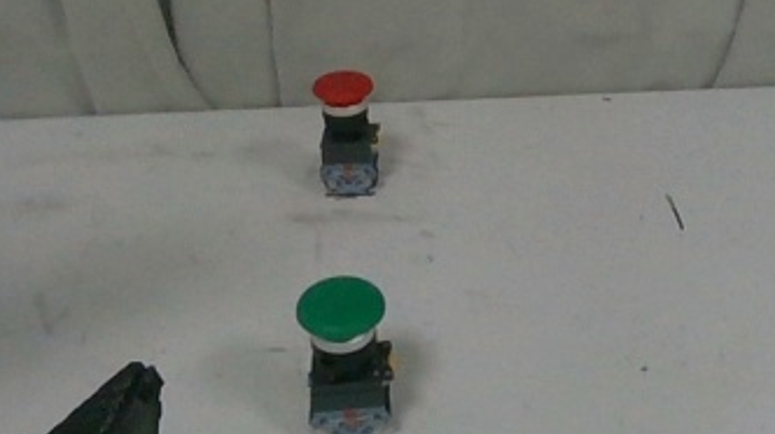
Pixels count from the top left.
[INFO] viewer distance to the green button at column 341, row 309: 391 millimetres
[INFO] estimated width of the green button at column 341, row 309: 35 millimetres
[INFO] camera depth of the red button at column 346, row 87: 579 millimetres
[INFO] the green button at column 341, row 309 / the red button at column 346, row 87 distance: 217 millimetres
